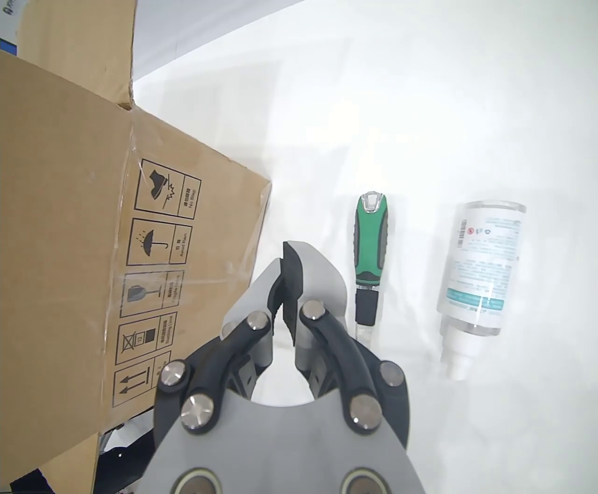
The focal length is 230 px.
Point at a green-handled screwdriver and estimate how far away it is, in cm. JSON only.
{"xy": [371, 243], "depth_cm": 20.4}
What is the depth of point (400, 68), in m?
0.213
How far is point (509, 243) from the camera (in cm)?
15.0
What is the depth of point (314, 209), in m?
0.252
